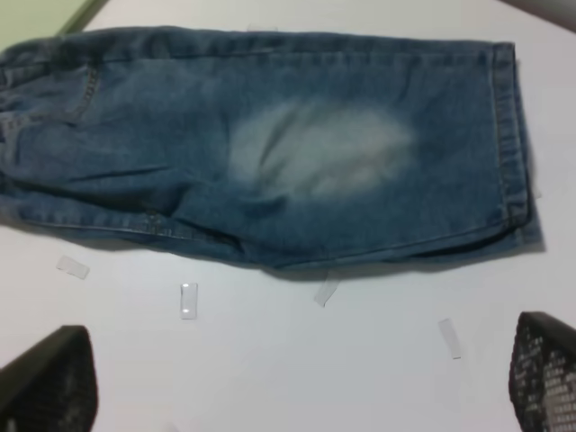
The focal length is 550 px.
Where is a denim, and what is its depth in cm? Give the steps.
Pixel: (281, 150)
Opposite edges: (265, 265), (274, 32)
Apparent size = √((274 - 265)² + (265 - 32)²) = 233 px
Physical size ≈ 21.4 cm
Distance from the camera = focal length · physical size / apparent size = 550 · 21.4 / 233 = 50.5 cm
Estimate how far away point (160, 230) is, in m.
0.471
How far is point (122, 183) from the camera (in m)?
0.471
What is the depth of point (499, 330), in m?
0.437
